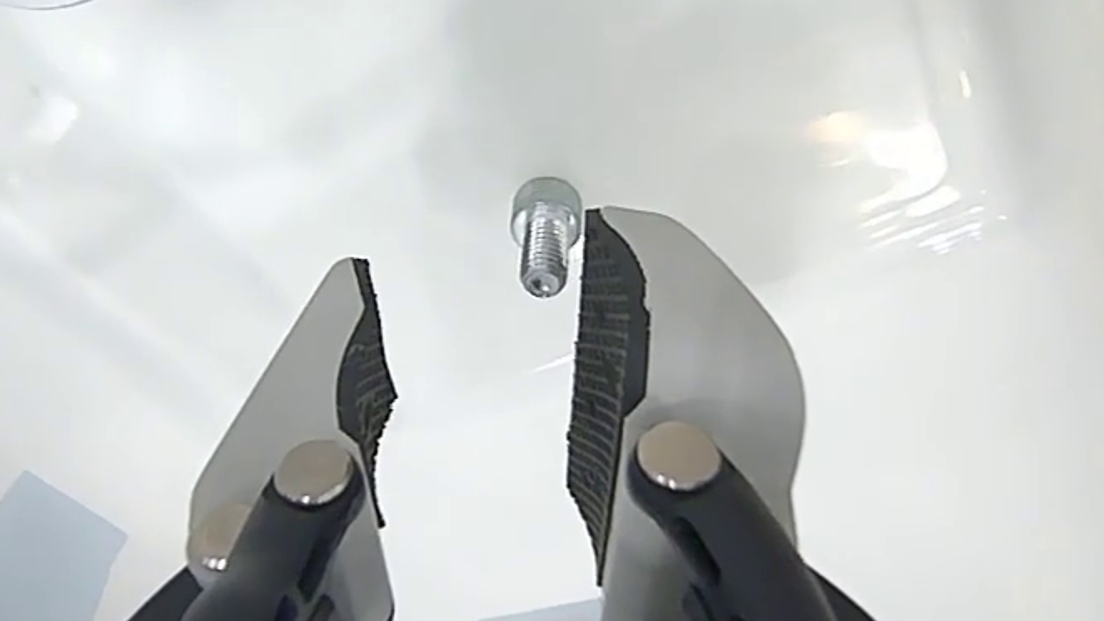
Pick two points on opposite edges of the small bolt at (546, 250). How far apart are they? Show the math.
Actual size: about 2.1 cm
Edges: (546, 177), (546, 297)
Apparent size = 297 - 177 = 120 px
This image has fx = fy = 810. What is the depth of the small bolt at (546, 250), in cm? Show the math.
Distance from the camera = focal length * actual size / apparent size = 810 * 2.1 / 120 = 14.2 cm
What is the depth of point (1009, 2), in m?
0.115
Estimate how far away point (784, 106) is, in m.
0.130
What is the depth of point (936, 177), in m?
0.137
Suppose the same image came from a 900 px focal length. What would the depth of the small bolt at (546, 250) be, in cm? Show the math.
Distance from the camera = focal length * actual size / apparent size = 900 * 2.1 / 120 = 15.8 cm
